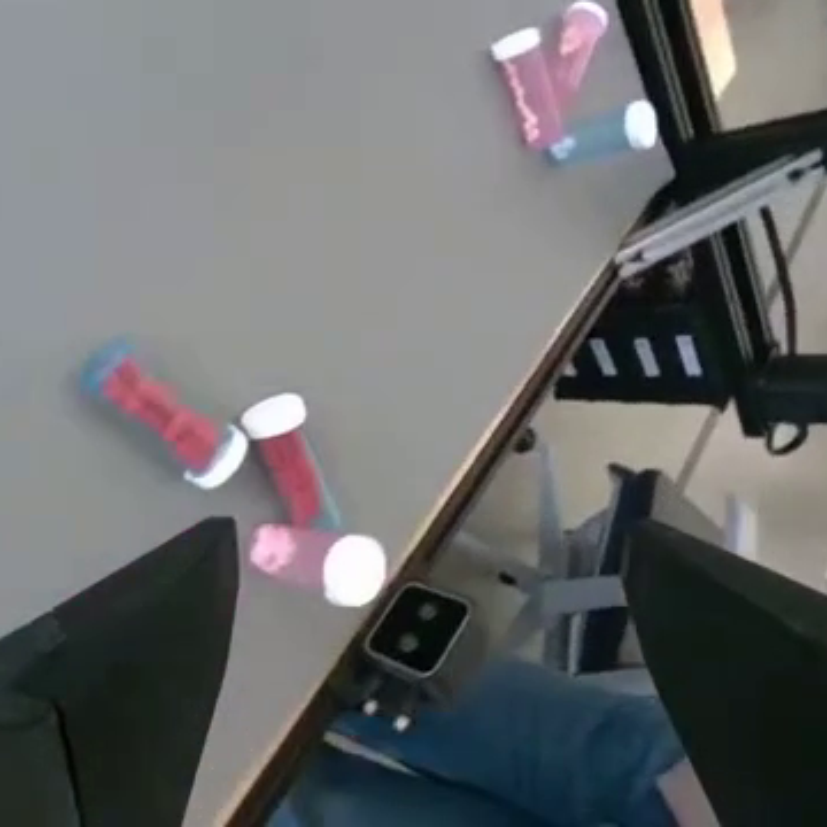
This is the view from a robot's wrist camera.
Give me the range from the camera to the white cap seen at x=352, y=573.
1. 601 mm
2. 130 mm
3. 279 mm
3
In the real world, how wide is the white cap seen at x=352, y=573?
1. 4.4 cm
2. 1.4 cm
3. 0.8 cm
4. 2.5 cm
4
